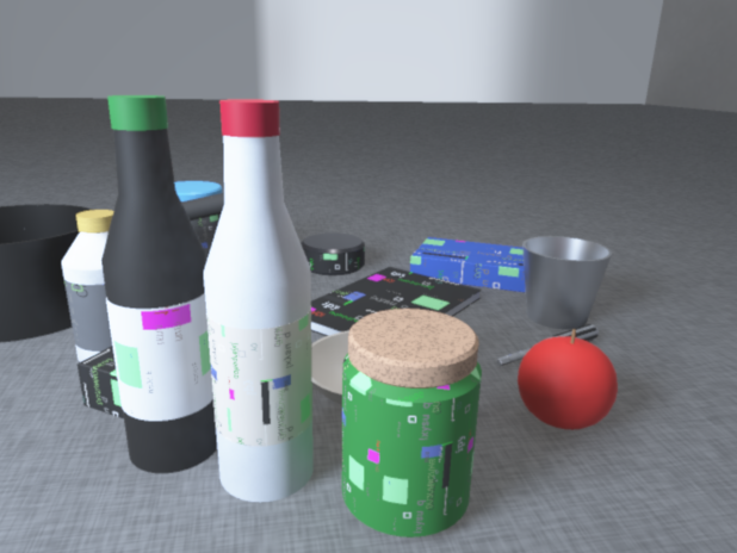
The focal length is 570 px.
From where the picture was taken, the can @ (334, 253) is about 0.72 meters away.
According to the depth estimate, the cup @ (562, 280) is 0.57 meters from the camera.
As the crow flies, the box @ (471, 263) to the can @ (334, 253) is 0.17 meters.
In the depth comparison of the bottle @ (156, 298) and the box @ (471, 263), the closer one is the bottle.
